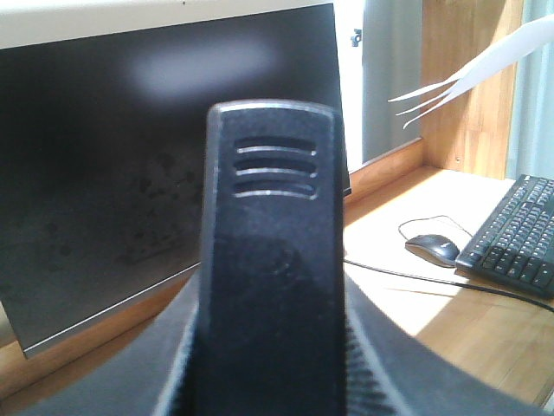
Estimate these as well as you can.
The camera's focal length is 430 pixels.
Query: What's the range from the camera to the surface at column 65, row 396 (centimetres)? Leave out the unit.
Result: 6.0
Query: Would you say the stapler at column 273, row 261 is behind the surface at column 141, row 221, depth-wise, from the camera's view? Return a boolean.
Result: false
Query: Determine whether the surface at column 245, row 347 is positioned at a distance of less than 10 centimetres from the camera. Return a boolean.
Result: true
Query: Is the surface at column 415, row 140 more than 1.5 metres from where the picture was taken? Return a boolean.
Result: false
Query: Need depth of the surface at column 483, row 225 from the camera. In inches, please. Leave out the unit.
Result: 32.6
